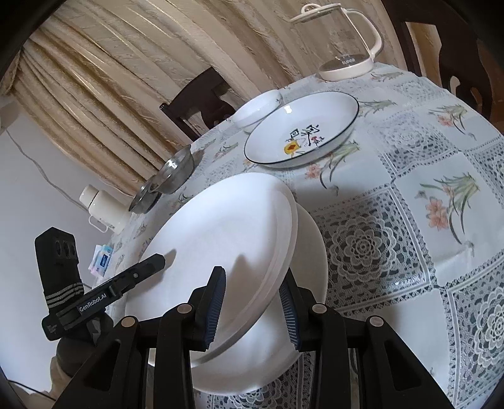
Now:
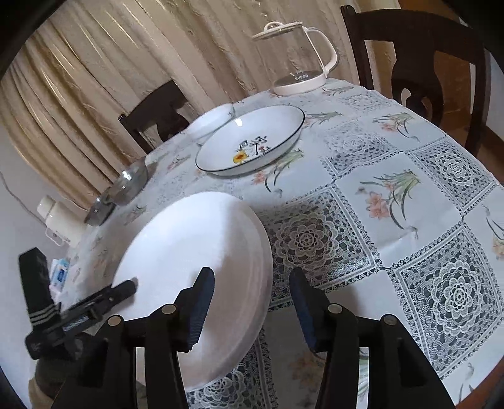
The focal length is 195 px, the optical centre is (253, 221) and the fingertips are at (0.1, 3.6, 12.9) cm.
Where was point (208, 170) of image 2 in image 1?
[257, 162]
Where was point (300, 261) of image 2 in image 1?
[355, 270]
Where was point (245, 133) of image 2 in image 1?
[295, 121]
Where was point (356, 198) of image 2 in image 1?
[416, 203]
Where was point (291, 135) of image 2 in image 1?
[347, 126]
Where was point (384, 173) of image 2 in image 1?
[444, 176]
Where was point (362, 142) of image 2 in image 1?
[420, 137]
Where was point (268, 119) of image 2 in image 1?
[319, 107]
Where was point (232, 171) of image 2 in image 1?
[285, 164]
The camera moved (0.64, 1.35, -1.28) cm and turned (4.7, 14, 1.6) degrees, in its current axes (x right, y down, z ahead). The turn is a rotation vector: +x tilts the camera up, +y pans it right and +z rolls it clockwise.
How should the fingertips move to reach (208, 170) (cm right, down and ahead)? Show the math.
In image 1: (257, 162)
Lens distortion: small
Without the rotation = (257, 162) rotated by (-4.7, -14, -1.6) degrees = (208, 178)
Parallax in y = 178 − 170 = 8 px, too small to triangulate
Depth ≈ 24.0 cm
Right of the camera ≈ -5.8 cm
Down from the camera ≈ -6.5 cm
Offset = (right, down, depth) − fingertips = (-5.8, -6.5, 24.0) − (0.1, 3.6, 12.9) = (-5.9, -10.1, 11.1) cm
If I closed now, would that point be between the fingertips? no
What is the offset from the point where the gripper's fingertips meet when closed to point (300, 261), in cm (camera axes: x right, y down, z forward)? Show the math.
In image 1: (355, 270)
Lens distortion: too large to triangulate
Depth ≈ 15.0 cm
Right of the camera ≈ 3.8 cm
Down from the camera ≈ 3.2 cm
Offset = (right, down, depth) − fingertips = (3.8, 3.2, 15.0) − (0.1, 3.6, 12.9) = (3.7, -0.4, 2.1) cm
If I closed now, would that point be between the fingertips? no
